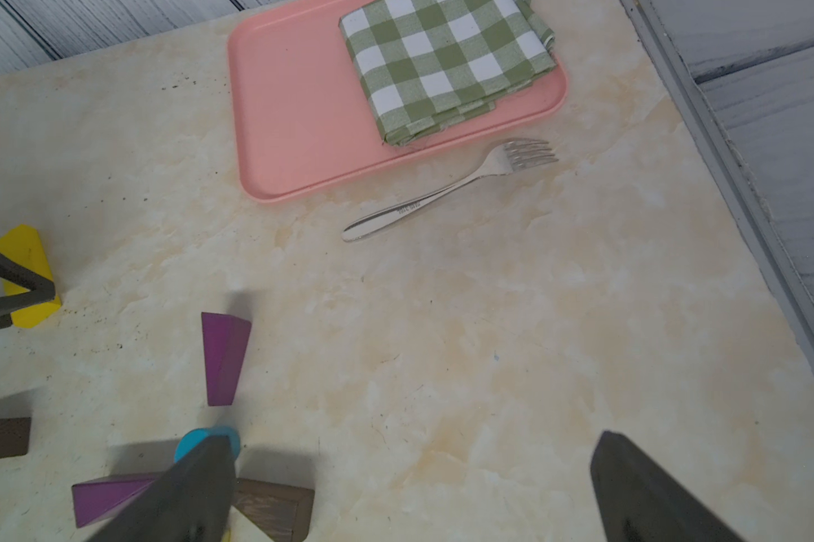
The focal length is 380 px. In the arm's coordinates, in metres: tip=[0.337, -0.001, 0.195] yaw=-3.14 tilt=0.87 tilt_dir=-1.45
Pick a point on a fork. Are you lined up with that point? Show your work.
Fork: pixel (523, 153)
Spot straight below the gripper: (452, 415)
Offset right in the image ≈ 0.065 m
Offset up in the image ≈ 0.188 m
Image right, in the arm's axes = (cos(yaw), sin(yaw)) = (cos(-3.14), sin(-3.14)) = (-1.000, -0.002)
Image up, in the arm's axes = (-sin(yaw), cos(yaw)) = (0.002, -1.000)
Move = offset right × image right + offset up × image up = 0.065 × (-1.000, -0.002) + 0.188 × (0.002, -1.000) = (-0.065, -0.188) m
Goal = tip + move = (0.337, -0.001) + (-0.065, -0.188) = (0.272, -0.189) m
Distance to move = √((-0.065)² + (-0.188)²) = 0.199 m
Lined up (within 0.02 m)? 0.199 ≥ 0.02, so no
